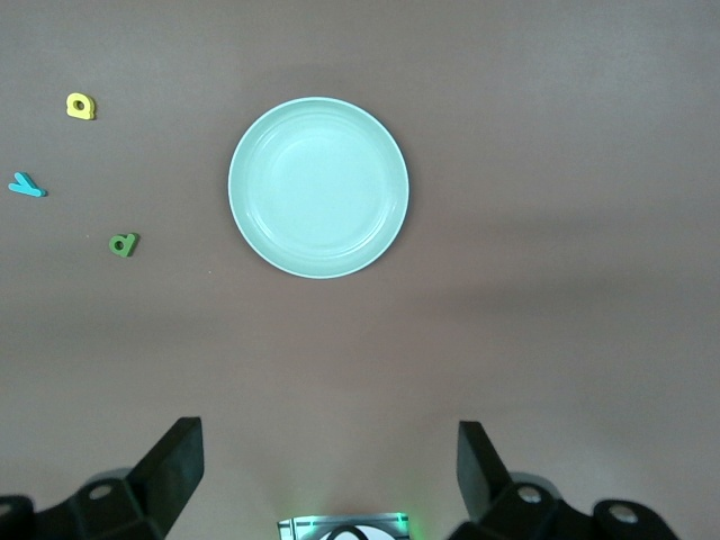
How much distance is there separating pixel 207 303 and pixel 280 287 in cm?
9.5

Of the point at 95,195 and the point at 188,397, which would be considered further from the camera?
the point at 188,397

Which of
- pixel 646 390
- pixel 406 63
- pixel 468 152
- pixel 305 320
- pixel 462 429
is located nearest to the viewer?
pixel 462 429

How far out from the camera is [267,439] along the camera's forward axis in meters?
0.610

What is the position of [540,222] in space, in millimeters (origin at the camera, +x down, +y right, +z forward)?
(-59, 213, 520)

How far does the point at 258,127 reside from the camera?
0.461 m

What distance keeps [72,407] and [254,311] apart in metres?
0.296

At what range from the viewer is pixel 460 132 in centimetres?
48.7

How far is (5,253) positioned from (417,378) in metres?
0.535

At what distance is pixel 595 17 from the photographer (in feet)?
1.490

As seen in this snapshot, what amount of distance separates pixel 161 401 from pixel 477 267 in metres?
0.456

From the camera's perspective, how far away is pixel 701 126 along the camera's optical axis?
19.30 inches

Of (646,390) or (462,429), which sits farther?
(646,390)

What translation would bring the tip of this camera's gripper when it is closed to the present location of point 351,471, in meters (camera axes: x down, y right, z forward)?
(0.232, -0.006, 0.467)

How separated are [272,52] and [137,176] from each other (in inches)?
8.13

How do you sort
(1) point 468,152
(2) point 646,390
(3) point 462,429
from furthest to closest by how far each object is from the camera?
(2) point 646,390
(1) point 468,152
(3) point 462,429

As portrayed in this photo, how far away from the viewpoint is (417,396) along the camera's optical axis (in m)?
0.593

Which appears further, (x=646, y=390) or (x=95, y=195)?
(x=646, y=390)

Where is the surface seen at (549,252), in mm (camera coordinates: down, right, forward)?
(-24, 229, 532)

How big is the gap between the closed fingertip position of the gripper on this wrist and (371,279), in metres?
0.378

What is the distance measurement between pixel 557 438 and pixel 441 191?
397 mm

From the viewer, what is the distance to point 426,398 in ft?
1.949

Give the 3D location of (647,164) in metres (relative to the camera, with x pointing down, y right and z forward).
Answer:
(-0.125, 0.331, 0.502)

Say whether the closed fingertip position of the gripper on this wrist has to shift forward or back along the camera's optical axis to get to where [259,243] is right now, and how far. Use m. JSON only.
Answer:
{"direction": "forward", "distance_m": 0.337}

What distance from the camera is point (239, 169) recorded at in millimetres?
476

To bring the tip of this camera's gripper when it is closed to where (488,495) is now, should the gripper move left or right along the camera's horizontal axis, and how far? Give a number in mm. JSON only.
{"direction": "right", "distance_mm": 44}

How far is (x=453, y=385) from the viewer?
23.17 inches
